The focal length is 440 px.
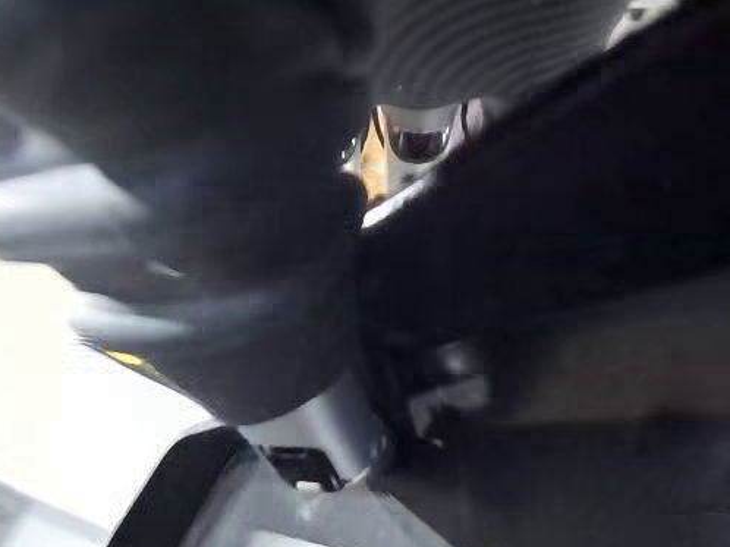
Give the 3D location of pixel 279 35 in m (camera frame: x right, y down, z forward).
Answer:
(-0.008, -0.021, 0.042)

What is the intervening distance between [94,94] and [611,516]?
89mm

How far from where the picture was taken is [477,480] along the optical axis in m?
0.084

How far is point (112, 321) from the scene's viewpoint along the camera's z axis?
0.180ft

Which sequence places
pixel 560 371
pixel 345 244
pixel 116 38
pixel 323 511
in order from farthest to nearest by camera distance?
pixel 323 511, pixel 560 371, pixel 345 244, pixel 116 38

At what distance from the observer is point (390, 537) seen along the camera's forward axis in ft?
0.325

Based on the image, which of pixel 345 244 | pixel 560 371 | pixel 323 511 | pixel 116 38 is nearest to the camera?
pixel 116 38

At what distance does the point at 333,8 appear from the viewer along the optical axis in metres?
0.044

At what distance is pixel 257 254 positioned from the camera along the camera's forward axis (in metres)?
0.052

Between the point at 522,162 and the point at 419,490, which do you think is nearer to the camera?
the point at 522,162

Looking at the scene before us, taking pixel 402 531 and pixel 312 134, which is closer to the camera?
pixel 312 134

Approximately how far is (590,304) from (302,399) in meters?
0.051

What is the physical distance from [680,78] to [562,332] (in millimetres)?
42

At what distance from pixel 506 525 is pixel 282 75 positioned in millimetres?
81

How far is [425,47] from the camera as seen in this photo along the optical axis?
116mm

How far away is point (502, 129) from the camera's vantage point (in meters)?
0.055

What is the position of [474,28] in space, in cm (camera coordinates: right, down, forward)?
(1.9, -4.1, 7.9)

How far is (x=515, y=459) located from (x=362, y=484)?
0.039m

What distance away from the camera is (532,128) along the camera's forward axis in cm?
5.4

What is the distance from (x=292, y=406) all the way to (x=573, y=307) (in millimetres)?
51

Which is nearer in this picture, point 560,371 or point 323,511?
point 560,371

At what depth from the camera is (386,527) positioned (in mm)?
101

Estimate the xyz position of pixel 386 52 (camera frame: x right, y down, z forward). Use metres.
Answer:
(0.005, -0.054, 0.115)
